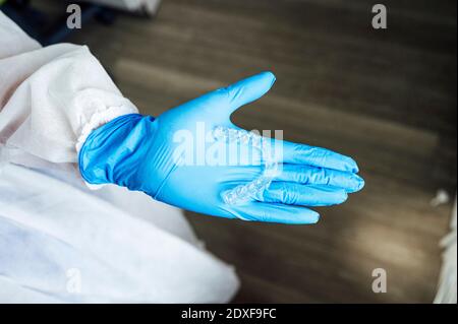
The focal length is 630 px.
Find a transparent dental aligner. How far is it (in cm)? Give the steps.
Pixel: (256, 183)
Endpoints: (241, 130), (253, 200)
Size in the image = √((253 - 241)² + (200 - 130)²) = 71 px
Physical size ≈ 5.9 cm
Distance from the camera = focal length · physical size / size in the image = 630 · 5.9 / 71 = 52.4 cm
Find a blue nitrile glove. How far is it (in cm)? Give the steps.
Pixel: (210, 168)
Endpoints: (86, 141), (362, 184)
Size in the image = √((362 - 86)² + (184 - 141)²) = 279 px
Physical size ≈ 23.4 cm
Distance from the camera = focal length · physical size / size in the image = 630 · 23.4 / 279 = 52.8 cm
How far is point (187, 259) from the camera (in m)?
0.67
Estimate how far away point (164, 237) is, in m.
0.63
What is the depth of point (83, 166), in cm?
50.6
